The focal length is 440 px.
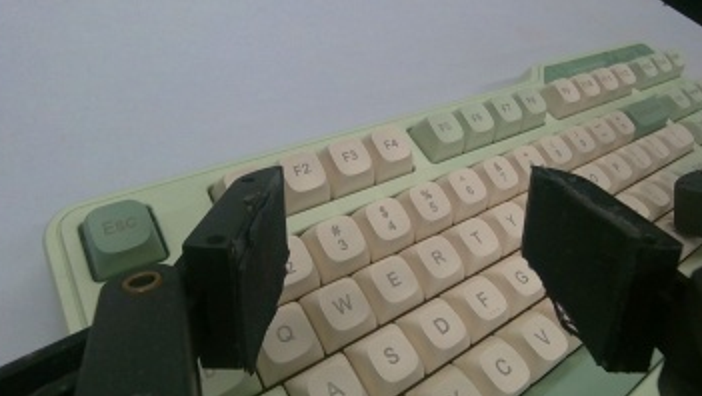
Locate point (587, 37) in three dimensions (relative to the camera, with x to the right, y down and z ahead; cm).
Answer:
(19.9, -13.6, 35.7)

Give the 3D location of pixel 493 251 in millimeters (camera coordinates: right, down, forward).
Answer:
(50, 19, 151)

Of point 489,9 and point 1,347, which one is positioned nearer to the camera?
point 1,347

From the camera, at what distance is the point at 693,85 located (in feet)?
0.85

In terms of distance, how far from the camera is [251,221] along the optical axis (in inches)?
3.06

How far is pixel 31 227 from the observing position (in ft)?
0.51

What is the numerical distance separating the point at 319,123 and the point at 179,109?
0.07m

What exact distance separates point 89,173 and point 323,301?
0.11 meters

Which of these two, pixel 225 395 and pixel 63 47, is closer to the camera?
pixel 225 395

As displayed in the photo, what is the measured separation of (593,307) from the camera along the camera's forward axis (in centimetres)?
7.6

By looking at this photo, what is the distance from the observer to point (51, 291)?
0.467 ft

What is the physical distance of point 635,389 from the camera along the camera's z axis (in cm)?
13.6

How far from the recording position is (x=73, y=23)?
8.99 inches

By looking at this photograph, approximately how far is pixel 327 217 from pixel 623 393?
108 millimetres

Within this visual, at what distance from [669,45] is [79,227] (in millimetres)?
476

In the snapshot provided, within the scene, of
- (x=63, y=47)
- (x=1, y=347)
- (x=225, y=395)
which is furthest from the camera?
(x=63, y=47)

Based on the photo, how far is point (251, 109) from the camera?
0.22m

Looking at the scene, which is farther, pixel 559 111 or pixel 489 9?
pixel 489 9

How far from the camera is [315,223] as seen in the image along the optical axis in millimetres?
144

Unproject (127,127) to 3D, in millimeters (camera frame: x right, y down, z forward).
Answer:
(-98, -31, 192)

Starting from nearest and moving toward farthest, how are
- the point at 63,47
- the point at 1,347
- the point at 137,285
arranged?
the point at 137,285
the point at 1,347
the point at 63,47

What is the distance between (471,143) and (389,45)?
12.6cm

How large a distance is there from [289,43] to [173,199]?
0.503 feet
